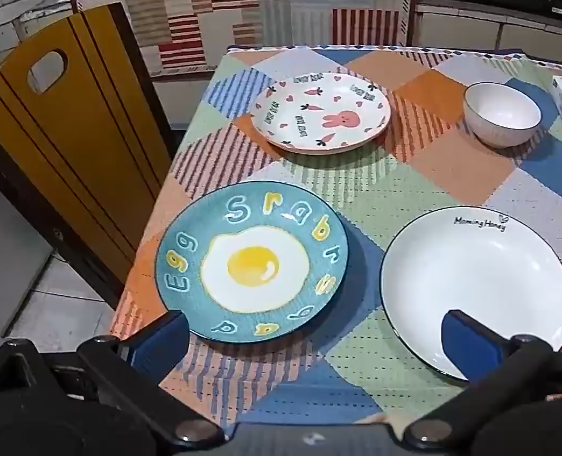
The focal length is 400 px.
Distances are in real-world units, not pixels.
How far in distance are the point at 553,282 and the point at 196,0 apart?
149.7cm

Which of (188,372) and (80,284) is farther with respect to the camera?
(80,284)

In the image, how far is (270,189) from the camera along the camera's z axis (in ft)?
1.530

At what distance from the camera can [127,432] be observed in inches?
2.28

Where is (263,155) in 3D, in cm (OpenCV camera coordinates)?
(-2.5, -10.0, 54.9)

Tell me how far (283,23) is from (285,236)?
1235mm

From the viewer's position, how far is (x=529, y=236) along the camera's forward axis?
1.242ft

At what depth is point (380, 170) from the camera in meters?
0.508

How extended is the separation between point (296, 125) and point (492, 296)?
1.181 ft

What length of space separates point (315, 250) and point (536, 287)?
24.4 cm

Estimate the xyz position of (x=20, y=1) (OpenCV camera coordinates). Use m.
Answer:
(-1.497, -1.248, 1.630)

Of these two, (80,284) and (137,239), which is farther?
(80,284)

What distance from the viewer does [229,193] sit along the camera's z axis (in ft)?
1.534

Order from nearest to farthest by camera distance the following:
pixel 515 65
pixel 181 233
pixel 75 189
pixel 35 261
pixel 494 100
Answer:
1. pixel 181 233
2. pixel 494 100
3. pixel 75 189
4. pixel 515 65
5. pixel 35 261

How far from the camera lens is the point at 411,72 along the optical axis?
66.5 centimetres

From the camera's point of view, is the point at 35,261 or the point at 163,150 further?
the point at 35,261

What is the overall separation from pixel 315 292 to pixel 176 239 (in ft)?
0.537

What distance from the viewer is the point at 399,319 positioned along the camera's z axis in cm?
35.0

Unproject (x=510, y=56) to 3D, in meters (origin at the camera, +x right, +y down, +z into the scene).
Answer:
(0.479, -0.364, 0.692)

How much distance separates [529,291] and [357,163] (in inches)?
10.78

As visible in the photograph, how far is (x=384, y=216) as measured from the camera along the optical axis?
45.9 centimetres

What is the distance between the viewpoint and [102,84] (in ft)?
2.123

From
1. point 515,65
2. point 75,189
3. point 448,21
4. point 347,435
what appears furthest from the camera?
point 448,21
